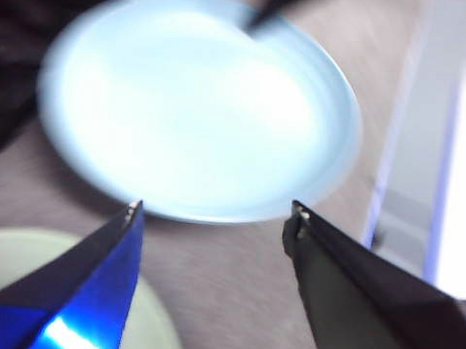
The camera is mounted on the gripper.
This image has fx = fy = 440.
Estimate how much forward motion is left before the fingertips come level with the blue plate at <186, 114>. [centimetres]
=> That'd be 23.7 centimetres.
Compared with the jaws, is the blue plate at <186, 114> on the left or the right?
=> I'm going with left.
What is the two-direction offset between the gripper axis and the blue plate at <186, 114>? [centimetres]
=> It's 2.6 centimetres to the left and 4.6 centimetres down in the gripper's frame.
